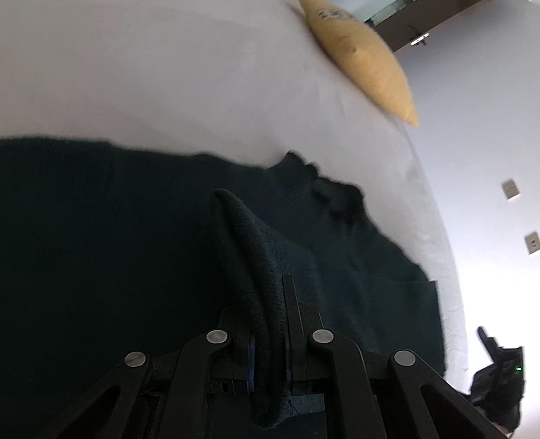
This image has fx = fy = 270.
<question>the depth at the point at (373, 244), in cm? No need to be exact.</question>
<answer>34 centimeters</answer>
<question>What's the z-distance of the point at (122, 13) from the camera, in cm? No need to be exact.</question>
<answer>22 centimeters</answer>
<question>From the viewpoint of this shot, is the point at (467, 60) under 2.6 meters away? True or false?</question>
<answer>true</answer>
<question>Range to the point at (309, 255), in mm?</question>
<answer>235 millimeters</answer>
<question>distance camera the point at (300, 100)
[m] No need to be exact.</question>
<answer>0.41 meters</answer>
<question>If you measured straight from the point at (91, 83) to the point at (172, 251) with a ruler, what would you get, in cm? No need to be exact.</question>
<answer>17 centimeters</answer>
